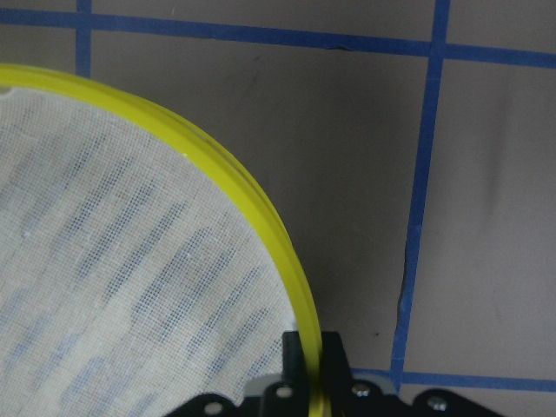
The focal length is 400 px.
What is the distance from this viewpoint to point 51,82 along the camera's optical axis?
0.123 m

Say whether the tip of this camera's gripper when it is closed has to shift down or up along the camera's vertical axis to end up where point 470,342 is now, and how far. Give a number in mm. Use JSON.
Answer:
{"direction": "down", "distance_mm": 43}

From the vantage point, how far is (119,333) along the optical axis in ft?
0.545

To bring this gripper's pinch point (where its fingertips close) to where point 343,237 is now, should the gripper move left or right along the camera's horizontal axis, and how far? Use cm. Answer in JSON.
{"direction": "right", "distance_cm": 3.3}

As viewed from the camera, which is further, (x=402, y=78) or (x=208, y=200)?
(x=402, y=78)

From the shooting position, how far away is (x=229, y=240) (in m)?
0.157

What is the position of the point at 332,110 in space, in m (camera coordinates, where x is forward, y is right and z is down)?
(0.274, 0.033, -0.065)

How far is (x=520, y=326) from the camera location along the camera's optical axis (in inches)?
11.81

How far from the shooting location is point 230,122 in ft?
0.901

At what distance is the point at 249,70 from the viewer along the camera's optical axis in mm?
269

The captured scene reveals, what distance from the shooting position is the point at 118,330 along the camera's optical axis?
166 mm

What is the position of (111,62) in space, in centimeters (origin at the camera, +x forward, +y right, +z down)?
(26.8, -11.5, -9.6)

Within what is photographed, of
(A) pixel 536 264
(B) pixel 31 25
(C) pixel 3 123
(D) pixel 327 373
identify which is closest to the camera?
(D) pixel 327 373

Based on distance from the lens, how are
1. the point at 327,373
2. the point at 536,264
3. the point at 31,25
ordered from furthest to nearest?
the point at 536,264 > the point at 31,25 > the point at 327,373

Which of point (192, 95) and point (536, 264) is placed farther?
point (536, 264)

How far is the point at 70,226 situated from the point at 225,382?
8.9cm

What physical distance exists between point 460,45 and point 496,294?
0.588 ft

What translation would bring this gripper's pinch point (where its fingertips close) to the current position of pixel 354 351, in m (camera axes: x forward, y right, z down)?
(0.143, 0.042, 0.050)

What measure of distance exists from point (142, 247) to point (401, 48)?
8.32 inches

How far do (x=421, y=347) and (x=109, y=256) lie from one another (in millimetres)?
240

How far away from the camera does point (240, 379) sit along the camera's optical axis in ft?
0.543

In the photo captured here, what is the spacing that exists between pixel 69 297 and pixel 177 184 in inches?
2.64

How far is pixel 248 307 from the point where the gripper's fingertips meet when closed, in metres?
0.031

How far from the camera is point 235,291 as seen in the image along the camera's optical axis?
162 millimetres

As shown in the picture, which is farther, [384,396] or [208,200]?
[208,200]

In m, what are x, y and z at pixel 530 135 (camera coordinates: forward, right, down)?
(0.277, 0.171, -0.049)

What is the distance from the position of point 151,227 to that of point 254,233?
4.1 cm
